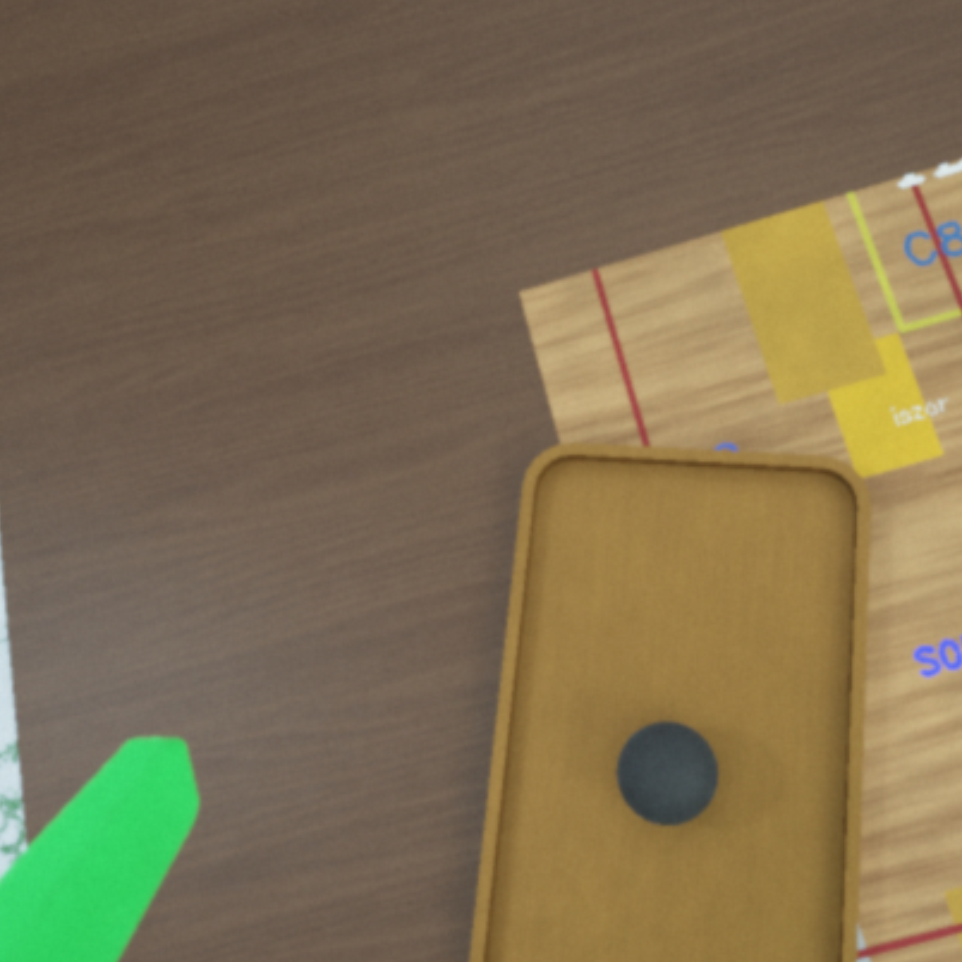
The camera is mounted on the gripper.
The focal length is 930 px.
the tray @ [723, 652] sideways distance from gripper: right 5.1 centimeters
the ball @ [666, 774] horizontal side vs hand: right
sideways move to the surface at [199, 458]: left 19.3 centimeters
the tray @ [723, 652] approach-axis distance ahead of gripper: 26.0 centimeters
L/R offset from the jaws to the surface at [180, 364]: left 20.8 centimeters
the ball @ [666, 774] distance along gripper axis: 19.9 centimeters
